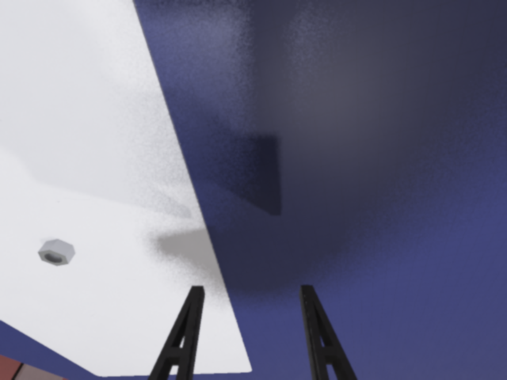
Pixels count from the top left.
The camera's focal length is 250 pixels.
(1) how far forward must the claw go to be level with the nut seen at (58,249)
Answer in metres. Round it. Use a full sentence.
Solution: Moving straight along its axis, the tool tip reaches the level of the nut seen at (58,249) after 0.03m.
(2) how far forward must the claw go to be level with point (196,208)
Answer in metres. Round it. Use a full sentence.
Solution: Moving straight along its axis, the tool tip reaches the level of point (196,208) after 0.04m.
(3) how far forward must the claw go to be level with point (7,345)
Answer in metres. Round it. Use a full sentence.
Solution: Moving straight along its axis, the tool tip reaches the level of point (7,345) after 0.04m.
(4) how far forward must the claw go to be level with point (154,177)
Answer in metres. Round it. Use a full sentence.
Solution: Moving straight along its axis, the tool tip reaches the level of point (154,177) after 0.04m.
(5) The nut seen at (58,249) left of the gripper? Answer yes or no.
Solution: Yes
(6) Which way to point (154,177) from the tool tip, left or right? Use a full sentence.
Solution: To center on point (154,177), the arm must translate left.
